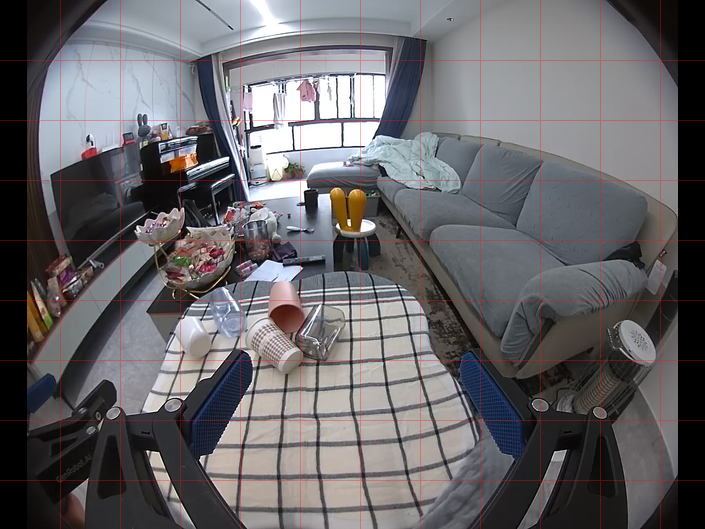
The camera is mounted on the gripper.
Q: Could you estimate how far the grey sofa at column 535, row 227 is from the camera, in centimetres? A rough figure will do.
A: 110 cm
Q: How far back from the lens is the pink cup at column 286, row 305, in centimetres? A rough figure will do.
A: 48 cm
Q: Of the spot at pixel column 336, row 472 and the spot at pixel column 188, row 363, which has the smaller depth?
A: the spot at pixel column 336, row 472
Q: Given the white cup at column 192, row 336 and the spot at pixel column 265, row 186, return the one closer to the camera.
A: the white cup at column 192, row 336
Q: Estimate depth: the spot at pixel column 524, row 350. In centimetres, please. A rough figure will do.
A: 59 cm
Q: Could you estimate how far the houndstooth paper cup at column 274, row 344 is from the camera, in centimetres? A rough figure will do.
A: 40 cm
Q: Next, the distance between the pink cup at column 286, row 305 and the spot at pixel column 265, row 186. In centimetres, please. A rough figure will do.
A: 411 cm
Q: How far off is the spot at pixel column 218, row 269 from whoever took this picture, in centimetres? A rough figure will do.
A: 70 cm
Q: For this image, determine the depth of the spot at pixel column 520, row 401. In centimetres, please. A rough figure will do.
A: 7 cm
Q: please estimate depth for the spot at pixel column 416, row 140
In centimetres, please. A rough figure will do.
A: 254 cm
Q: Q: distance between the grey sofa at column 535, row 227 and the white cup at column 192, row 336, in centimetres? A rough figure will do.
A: 153 cm
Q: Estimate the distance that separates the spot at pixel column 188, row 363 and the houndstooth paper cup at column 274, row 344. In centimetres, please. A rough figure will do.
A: 21 cm
